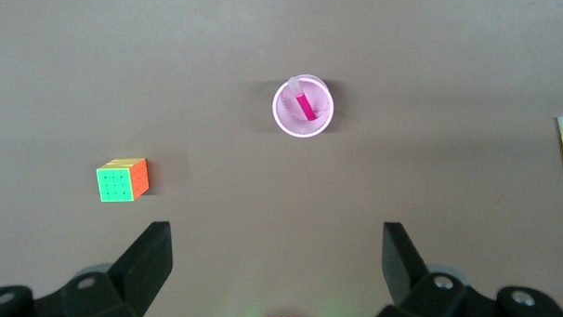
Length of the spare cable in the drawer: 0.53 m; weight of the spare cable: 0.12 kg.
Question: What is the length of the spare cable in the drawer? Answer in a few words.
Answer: 0.53 m

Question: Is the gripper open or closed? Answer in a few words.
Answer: It is open

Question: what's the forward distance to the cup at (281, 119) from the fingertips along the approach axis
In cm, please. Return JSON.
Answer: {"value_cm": 39.7}

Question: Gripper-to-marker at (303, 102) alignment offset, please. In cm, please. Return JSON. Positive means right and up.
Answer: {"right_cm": 1.5, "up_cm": 3.7}

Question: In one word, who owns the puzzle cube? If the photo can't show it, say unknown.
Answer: Unknown

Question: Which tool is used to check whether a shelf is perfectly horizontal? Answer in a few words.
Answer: A spirit level

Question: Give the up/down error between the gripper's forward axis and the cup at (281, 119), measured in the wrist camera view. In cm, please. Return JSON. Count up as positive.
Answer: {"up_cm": 1.1}

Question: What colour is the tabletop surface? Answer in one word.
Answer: Grey

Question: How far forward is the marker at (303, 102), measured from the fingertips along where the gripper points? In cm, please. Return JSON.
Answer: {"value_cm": 39.8}

